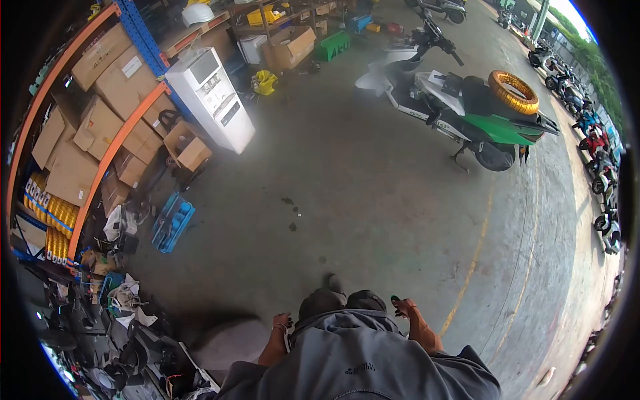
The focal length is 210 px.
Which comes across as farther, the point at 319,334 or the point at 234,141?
the point at 234,141

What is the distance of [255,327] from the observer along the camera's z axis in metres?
1.19

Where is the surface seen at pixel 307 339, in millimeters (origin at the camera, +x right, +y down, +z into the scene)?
(-28, 291, 350)

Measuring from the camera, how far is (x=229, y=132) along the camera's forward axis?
1.58 m

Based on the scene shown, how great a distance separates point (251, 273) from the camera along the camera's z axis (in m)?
1.50

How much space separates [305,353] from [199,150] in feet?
6.35

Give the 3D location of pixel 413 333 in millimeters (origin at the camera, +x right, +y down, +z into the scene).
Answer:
(268, 392, 456)

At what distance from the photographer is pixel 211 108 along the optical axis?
133.8 centimetres

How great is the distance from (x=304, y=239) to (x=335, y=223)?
0.850ft

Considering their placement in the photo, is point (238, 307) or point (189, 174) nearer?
point (238, 307)

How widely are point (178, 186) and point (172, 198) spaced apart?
30.0 cm

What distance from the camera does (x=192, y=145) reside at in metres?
1.60

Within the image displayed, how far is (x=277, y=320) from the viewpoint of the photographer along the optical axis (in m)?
0.68

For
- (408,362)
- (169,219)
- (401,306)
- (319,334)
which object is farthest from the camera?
(169,219)

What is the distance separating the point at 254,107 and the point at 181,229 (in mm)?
1588

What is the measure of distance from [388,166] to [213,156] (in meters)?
1.70

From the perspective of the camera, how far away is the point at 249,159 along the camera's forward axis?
6.050ft

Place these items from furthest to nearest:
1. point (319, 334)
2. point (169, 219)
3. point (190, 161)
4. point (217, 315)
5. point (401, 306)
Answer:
point (190, 161), point (169, 219), point (217, 315), point (401, 306), point (319, 334)

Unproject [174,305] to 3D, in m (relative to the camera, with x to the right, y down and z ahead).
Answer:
(-1.329, 0.974, 1.319)

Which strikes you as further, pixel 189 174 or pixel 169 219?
pixel 189 174

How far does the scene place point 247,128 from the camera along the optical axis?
1.76 metres

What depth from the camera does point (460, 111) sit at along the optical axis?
1195 millimetres

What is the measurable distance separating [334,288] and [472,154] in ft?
5.73
